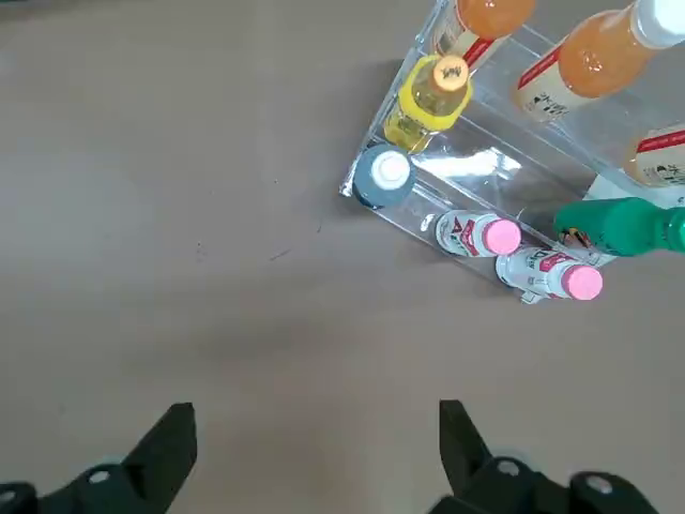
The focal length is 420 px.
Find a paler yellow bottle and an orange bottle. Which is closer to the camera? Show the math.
Paler yellow bottle: pixel (434, 95), depth ≈ 34.9 cm
Orange bottle: pixel (603, 56), depth ≈ 30.6 cm
Comparison: 30.6 < 34.9
Closer: orange bottle
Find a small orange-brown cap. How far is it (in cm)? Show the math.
Pixel: (451, 72)
Opposite edges: (432, 73), (468, 73)
Span in pixels = 468 - 432 = 36 px
Physical span ≈ 2.8 cm
Depth = focal length · physical span / span in pixels = 420 · 2.8 / 36 = 32.7 cm
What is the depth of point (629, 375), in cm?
67.7
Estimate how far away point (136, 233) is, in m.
0.649
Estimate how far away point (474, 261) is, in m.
0.658
